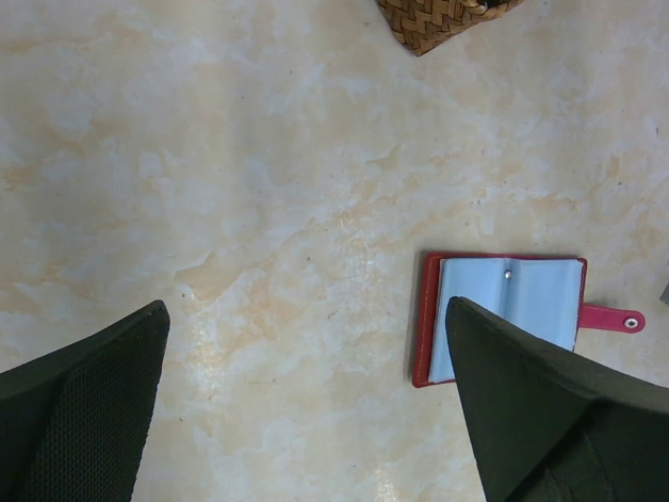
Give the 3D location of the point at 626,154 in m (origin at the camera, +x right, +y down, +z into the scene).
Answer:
(0.252, -0.084, 0.408)

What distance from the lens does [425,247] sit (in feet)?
1.149

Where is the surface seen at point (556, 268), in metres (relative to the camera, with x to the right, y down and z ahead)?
(0.178, 0.014, 0.380)

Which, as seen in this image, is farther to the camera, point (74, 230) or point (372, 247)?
point (372, 247)

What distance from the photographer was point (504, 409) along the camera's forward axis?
0.107m

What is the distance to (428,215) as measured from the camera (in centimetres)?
34.8

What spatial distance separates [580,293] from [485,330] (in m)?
0.323

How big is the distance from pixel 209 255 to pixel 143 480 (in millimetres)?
157

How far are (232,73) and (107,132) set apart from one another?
85 millimetres

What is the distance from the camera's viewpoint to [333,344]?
33.4 centimetres

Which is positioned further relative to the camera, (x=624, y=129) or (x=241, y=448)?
(x=624, y=129)

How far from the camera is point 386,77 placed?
0.322 metres

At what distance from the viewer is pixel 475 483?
398 millimetres

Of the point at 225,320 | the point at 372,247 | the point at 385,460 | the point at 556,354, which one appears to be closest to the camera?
the point at 556,354

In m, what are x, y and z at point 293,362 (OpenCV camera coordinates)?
(-0.030, 0.079, 0.325)

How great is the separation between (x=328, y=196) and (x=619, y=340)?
0.314 meters

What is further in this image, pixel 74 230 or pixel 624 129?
pixel 624 129

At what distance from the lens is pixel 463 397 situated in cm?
13.3

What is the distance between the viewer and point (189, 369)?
11.81 inches

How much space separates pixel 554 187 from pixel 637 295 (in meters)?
0.144

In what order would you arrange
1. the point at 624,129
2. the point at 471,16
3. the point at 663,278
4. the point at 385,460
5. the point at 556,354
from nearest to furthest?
the point at 556,354, the point at 471,16, the point at 385,460, the point at 624,129, the point at 663,278

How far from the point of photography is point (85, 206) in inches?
10.47

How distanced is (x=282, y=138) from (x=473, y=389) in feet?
0.726
